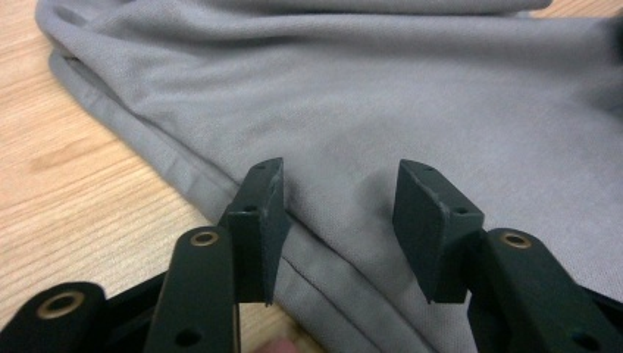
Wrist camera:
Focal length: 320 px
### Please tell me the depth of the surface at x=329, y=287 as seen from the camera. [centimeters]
9.0 cm.

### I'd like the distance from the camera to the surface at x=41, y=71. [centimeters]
13.7 cm.

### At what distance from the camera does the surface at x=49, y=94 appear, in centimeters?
13.2 cm.

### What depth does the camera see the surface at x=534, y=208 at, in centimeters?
10.1 cm.

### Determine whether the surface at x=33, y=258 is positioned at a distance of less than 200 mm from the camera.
Yes.

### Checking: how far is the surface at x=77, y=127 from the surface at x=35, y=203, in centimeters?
3.3 cm.

